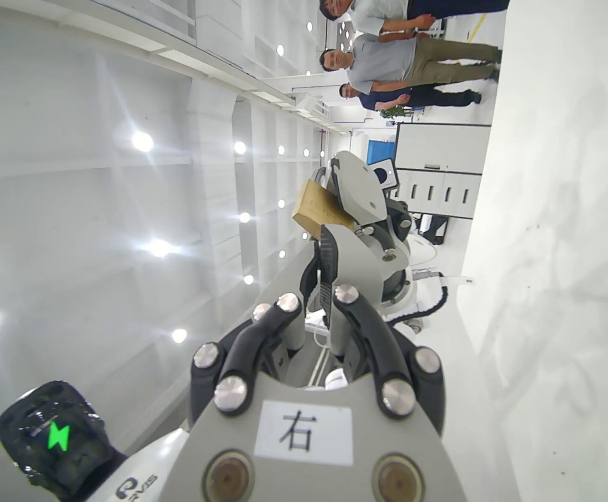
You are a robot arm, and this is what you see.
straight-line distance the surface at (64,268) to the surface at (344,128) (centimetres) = 576
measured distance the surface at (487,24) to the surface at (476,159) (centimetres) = 196
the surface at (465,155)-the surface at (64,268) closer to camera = surface at (465,155)
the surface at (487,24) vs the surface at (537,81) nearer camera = surface at (537,81)
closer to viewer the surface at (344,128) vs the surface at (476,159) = surface at (476,159)
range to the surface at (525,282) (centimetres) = 28
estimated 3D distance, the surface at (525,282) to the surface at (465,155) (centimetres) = 179
